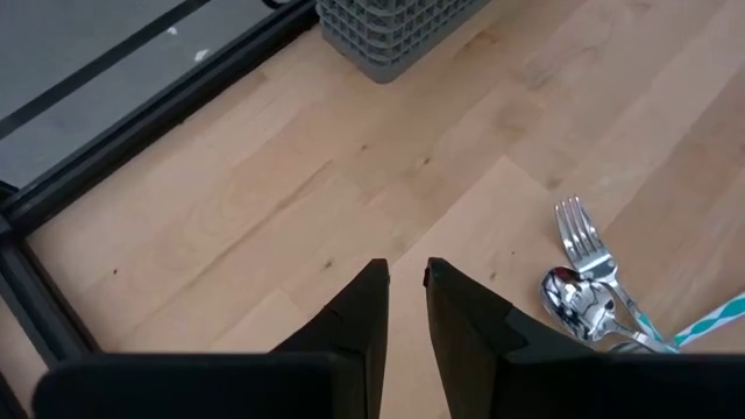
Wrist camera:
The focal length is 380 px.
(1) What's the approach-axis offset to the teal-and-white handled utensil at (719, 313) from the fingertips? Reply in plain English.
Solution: Along where the gripper points, the separation between its tips and the teal-and-white handled utensil at (719, 313) is 11.5 cm.
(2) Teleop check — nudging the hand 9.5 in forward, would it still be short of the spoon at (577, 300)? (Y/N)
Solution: N
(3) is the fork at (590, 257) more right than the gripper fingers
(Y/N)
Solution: Y
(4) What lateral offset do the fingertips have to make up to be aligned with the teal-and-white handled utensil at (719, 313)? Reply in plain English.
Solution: The lateral move that lines the hand up with the teal-and-white handled utensil at (719, 313) is 21.9 cm right.
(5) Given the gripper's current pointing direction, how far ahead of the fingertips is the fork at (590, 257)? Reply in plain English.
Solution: For the fingertips to be even with the fork at (590, 257), the arm must advance 14.2 cm.
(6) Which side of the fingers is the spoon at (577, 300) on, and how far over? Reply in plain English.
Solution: Lining my fingers up with the spoon at (577, 300) takes a sideways move of 12.0 cm right.
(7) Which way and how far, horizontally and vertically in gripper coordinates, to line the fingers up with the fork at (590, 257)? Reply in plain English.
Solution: The in-plane displacement from the gripper axis to the fork at (590, 257) amounts to 14.2 cm right and 6.4 cm down.
